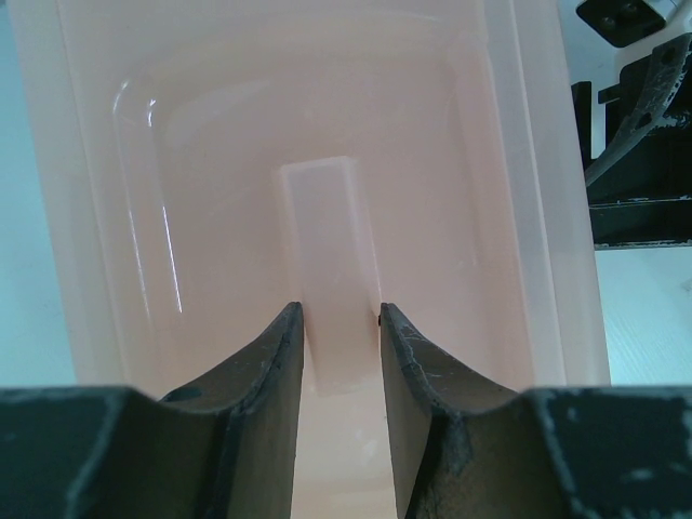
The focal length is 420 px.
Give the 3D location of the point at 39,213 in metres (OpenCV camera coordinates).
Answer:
(-0.253, -0.041, 0.344)

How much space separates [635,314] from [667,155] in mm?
204

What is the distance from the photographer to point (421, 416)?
0.064 meters

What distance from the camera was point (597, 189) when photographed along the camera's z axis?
21.2 cm

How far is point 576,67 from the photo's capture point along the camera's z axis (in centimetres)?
35.2

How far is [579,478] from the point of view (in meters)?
0.030

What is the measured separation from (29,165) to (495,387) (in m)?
0.406

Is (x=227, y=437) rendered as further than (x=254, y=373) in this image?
No

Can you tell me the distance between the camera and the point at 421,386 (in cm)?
7.6

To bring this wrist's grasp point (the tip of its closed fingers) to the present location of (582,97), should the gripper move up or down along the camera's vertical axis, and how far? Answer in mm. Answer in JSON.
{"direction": "up", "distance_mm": 127}

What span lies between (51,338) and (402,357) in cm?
36.2

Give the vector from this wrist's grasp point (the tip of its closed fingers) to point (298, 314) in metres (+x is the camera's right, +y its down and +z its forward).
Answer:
(-0.013, -0.002, -0.011)

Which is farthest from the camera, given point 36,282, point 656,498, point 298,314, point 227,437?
point 36,282

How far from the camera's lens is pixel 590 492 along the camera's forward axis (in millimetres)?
29

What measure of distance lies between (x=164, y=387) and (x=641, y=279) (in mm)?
385

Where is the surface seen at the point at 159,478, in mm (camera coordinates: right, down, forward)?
(-18, 21, 41)

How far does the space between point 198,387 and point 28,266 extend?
0.356 meters

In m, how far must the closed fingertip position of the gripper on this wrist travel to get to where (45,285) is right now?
0.314

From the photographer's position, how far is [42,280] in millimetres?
344

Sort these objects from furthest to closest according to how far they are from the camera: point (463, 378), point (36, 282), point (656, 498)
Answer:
point (36, 282) → point (463, 378) → point (656, 498)

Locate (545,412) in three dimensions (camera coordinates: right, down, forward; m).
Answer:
(0.016, 0.012, 0.033)

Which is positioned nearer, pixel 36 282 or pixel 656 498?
pixel 656 498

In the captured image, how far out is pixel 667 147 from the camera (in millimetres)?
209

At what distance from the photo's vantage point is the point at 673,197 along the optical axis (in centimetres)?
20.9

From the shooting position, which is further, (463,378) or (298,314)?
(298,314)

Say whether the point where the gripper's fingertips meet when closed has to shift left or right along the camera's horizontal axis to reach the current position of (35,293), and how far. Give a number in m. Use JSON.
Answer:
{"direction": "left", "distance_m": 0.255}
